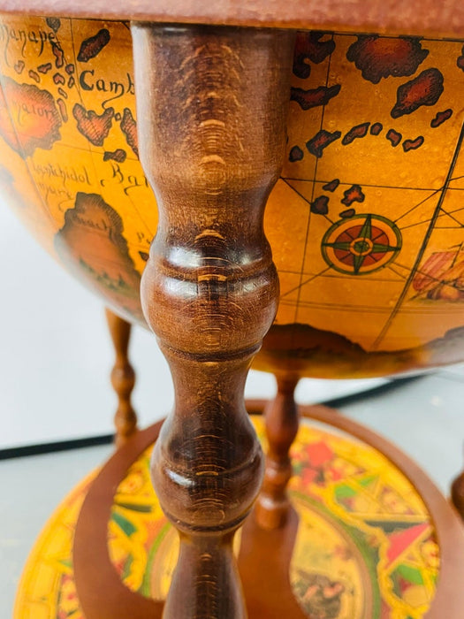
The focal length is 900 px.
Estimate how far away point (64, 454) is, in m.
1.221
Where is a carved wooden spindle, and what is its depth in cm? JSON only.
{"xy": [277, 454], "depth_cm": 94.0}
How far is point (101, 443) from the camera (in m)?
1.251
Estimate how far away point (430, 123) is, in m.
0.468
